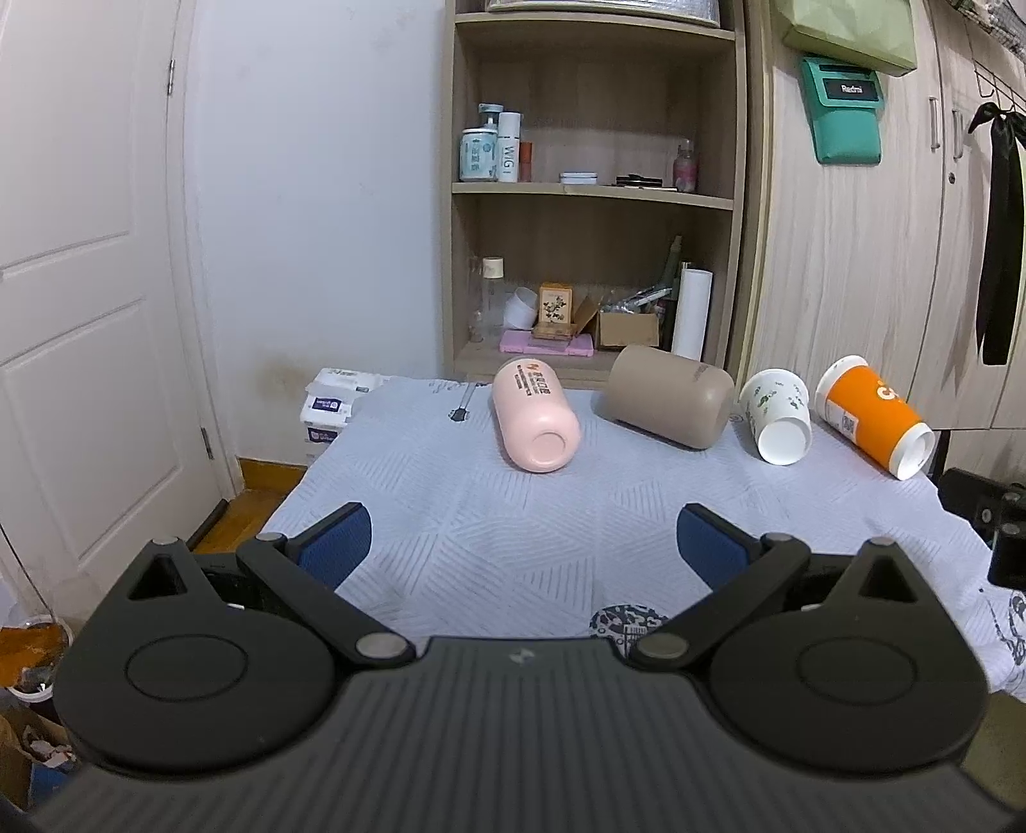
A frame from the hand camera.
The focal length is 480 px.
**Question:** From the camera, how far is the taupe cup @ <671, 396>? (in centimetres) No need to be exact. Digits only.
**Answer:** 40

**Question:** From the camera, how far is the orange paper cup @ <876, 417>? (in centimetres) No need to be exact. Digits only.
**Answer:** 38

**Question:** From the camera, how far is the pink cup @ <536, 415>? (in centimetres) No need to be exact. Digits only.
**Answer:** 36

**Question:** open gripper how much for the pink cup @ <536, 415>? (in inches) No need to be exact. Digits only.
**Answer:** 2

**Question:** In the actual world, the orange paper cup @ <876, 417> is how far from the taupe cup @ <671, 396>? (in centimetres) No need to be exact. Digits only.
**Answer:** 22

